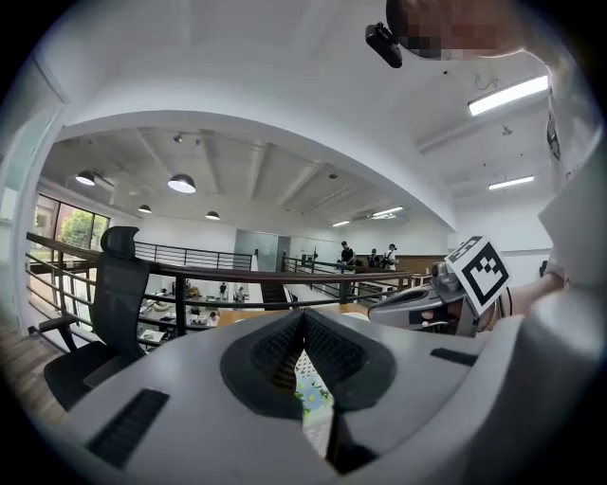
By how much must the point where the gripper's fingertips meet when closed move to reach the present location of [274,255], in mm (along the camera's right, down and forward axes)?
(-1233, 634, 6432)

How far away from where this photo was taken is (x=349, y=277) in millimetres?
1222

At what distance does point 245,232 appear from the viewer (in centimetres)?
609.8

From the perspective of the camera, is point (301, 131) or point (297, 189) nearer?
point (301, 131)

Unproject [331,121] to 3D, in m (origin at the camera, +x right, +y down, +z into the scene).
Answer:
(0.328, -1.285, 1.269)

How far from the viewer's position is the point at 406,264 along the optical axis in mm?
4682

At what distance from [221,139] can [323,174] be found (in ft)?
9.647

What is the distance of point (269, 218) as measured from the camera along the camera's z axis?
6.550m

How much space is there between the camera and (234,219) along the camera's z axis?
592.4 centimetres

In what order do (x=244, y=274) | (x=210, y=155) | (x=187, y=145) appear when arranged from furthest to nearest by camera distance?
1. (x=210, y=155)
2. (x=187, y=145)
3. (x=244, y=274)

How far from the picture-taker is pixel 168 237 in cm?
493.8

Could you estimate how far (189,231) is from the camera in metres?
5.311

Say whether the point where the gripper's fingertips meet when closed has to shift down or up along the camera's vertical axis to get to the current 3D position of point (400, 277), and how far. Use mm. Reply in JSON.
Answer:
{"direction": "down", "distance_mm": 430}

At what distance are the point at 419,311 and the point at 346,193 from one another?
16.584ft

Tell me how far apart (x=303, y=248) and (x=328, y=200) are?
2380 millimetres

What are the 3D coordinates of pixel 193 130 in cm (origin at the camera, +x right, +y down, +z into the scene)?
(-241.6, -249.8, 229.7)

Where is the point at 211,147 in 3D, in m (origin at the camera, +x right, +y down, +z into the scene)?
(-2.412, -2.509, 3.075)

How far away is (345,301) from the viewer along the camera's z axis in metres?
1.194

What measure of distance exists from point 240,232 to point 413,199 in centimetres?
607.0

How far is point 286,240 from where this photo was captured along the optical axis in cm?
675.2

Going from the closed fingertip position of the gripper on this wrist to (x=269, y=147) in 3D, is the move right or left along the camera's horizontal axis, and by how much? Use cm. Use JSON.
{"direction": "left", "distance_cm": 79.6}

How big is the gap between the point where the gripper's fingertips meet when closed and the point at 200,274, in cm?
92.5

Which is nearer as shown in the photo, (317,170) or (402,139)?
(402,139)

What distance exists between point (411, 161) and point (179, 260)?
26.700ft

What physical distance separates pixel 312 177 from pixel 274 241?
3.484m

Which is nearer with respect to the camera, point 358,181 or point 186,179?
point 186,179

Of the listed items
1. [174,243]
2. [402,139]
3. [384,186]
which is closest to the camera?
[384,186]
